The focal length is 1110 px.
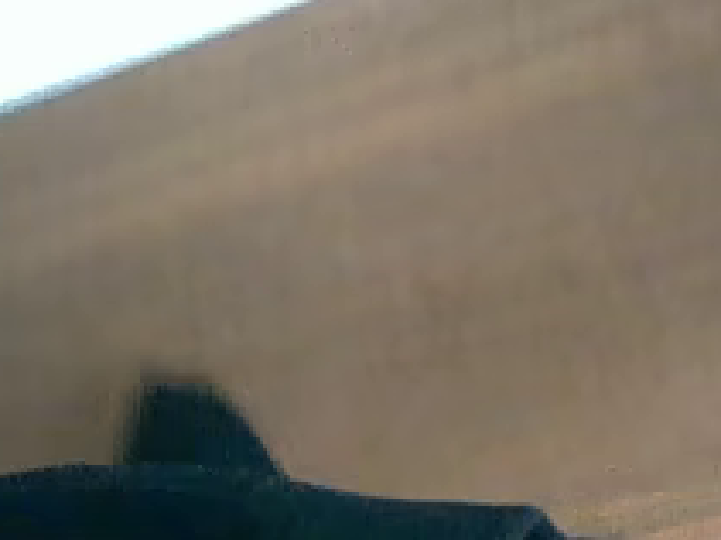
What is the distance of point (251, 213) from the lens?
71.0cm

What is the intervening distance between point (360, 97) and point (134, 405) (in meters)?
0.243

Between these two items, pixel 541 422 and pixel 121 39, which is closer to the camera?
pixel 541 422

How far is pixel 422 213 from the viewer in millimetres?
671

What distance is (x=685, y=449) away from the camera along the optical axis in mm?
557

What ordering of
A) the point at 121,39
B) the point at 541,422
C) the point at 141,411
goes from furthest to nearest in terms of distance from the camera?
the point at 121,39 > the point at 141,411 > the point at 541,422

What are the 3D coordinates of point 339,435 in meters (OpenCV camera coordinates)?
(-0.012, 0.094, 0.619)

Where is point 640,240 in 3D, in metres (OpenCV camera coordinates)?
(0.155, -0.015, 0.618)

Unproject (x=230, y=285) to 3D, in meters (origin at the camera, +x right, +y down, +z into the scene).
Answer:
(-0.081, 0.010, 0.689)

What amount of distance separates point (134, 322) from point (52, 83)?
0.206 m

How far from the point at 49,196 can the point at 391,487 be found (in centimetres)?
33.5

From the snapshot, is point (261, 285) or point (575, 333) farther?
point (261, 285)

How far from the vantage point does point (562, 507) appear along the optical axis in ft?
1.845

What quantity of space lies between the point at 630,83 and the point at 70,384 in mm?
389

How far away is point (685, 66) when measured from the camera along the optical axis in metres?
0.662

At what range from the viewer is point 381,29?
746mm

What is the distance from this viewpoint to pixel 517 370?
60.4 centimetres

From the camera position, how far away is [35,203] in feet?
2.527

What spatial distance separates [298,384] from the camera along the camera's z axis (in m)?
0.642

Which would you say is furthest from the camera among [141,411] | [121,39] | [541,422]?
[121,39]

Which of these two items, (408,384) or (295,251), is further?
(295,251)

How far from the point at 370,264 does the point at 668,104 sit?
197 millimetres

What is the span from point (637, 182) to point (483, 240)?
93mm
